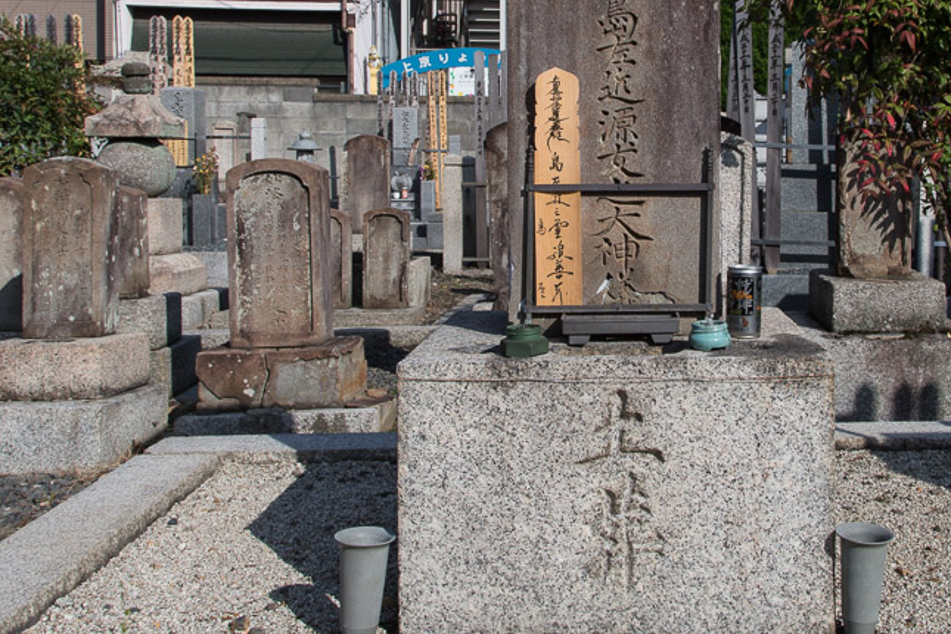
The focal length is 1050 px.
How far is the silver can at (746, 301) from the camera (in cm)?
360.0
